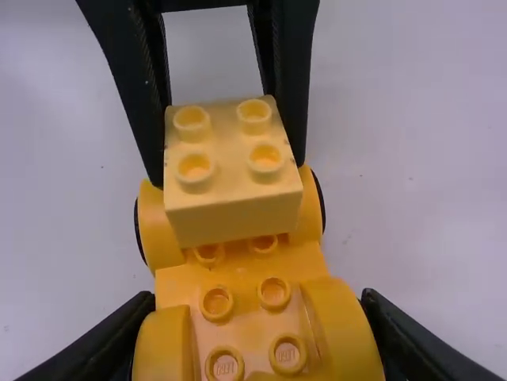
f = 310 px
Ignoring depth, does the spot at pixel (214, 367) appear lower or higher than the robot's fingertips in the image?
lower

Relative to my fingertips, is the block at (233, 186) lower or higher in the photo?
higher

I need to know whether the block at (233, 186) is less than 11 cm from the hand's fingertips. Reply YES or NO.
YES

